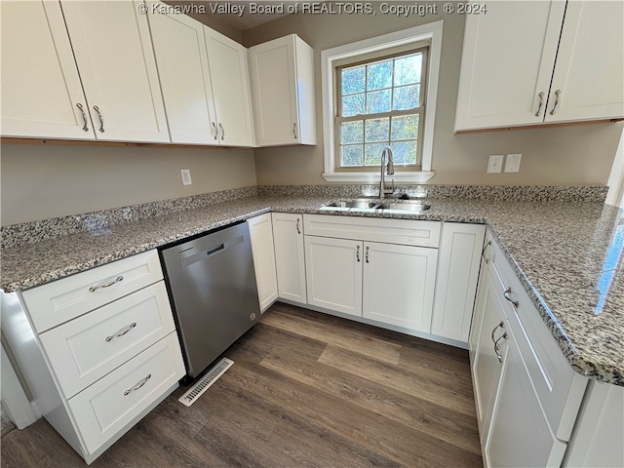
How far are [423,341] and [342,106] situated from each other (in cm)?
194

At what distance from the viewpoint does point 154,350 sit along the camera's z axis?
1.27 metres

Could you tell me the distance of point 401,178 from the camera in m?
2.03

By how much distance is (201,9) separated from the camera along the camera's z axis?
196 cm

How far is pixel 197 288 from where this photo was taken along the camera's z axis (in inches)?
55.8

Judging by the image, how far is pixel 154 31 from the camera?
56.1 inches

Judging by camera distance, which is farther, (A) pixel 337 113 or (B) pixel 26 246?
(A) pixel 337 113

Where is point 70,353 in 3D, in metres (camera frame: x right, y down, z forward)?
(-0.92, 0.45, 0.98)

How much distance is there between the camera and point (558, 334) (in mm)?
481

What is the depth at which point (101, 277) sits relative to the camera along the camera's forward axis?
105cm

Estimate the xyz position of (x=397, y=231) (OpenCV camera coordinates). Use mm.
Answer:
(521, -15, 1585)

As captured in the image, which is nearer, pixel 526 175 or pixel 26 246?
pixel 26 246

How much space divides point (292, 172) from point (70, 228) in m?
1.64

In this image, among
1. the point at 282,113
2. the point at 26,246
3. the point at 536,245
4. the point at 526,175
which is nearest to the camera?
the point at 536,245

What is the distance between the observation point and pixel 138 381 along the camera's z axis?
1.23m

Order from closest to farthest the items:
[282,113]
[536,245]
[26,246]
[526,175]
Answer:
[536,245], [26,246], [526,175], [282,113]

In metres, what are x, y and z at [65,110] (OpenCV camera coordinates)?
(-1.08, -0.54, 1.13)

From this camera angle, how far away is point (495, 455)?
2.86 feet

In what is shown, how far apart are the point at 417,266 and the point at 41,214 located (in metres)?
2.07

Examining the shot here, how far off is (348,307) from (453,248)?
0.83m

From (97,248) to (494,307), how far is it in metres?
1.70

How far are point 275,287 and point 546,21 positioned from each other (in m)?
2.23

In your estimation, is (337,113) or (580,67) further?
(337,113)
